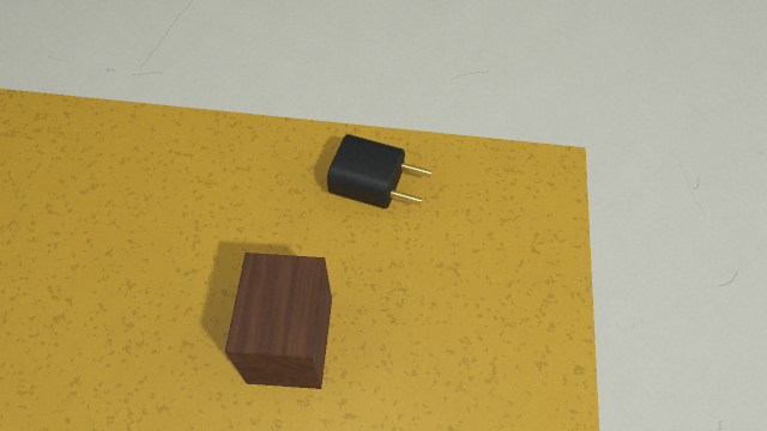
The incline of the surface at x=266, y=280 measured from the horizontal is 0 deg.
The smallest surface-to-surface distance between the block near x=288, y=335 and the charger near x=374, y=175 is 57 millimetres.
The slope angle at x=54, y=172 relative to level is 0 deg.
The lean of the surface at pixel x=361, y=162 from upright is 90 deg.
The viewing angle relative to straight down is 31 deg.
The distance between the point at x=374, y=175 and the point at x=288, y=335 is 107 millimetres.
